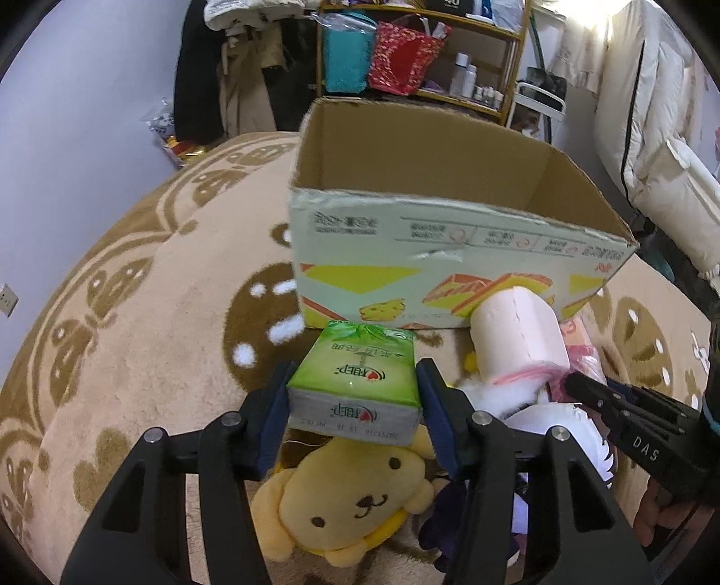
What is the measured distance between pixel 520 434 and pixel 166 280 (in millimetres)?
273

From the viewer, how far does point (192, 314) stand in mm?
193

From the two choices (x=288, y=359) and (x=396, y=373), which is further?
(x=288, y=359)

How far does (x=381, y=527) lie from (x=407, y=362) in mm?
91

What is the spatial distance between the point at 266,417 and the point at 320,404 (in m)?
0.025

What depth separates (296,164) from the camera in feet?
0.369

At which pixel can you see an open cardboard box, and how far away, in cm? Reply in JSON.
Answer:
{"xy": [450, 252], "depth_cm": 12.6}

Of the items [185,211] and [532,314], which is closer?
[532,314]

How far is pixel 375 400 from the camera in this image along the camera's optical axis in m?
0.093

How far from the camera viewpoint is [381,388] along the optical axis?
0.099 m

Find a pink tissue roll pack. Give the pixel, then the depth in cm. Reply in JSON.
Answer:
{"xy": [518, 335], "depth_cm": 13.5}

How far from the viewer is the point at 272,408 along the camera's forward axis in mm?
82

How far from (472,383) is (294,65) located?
1213 mm

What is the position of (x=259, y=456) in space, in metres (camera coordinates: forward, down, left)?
(0.063, 0.045, 0.027)

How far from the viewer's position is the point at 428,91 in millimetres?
763

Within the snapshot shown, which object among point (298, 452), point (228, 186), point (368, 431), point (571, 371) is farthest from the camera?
point (228, 186)

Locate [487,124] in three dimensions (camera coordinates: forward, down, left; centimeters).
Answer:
(19.6, -15.2, -11.8)

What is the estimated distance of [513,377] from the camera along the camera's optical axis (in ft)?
0.450

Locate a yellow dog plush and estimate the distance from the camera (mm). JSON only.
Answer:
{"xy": [347, 495], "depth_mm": 104}

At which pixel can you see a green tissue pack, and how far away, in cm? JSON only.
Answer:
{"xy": [356, 378], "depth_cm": 10.2}

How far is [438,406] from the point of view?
0.271 ft
